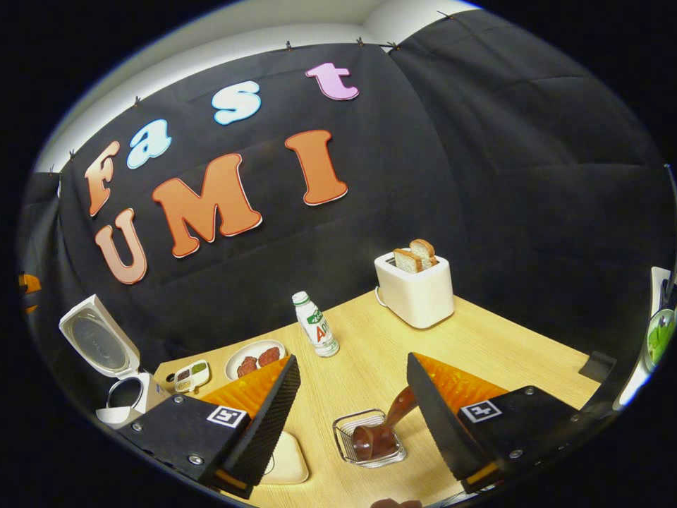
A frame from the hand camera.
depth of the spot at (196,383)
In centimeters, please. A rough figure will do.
45
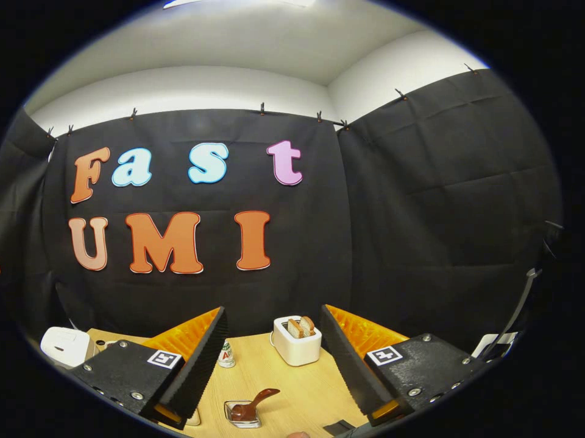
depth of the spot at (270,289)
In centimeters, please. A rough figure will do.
84
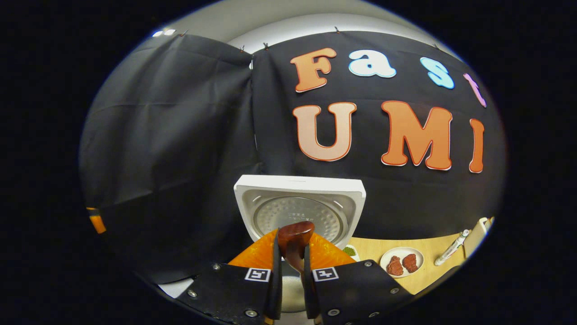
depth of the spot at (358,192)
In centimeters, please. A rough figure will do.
20
